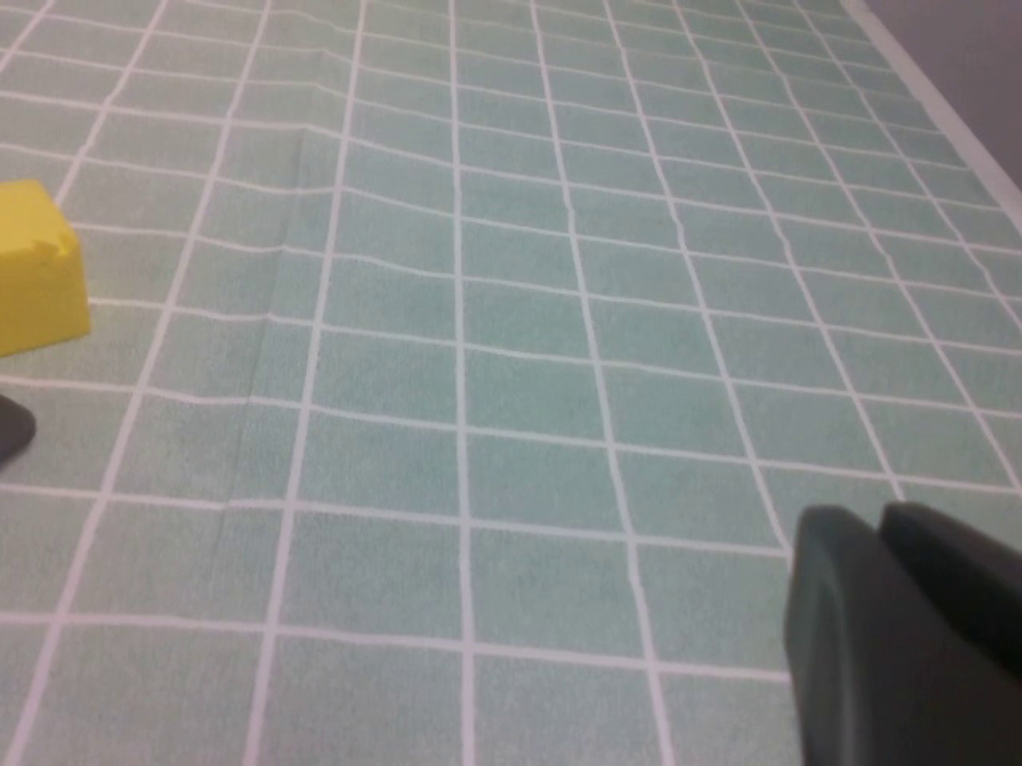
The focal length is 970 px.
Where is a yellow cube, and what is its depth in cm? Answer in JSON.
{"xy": [32, 288], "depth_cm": 29.6}
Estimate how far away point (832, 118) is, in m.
0.58
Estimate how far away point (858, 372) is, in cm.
39.5
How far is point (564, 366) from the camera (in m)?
0.36
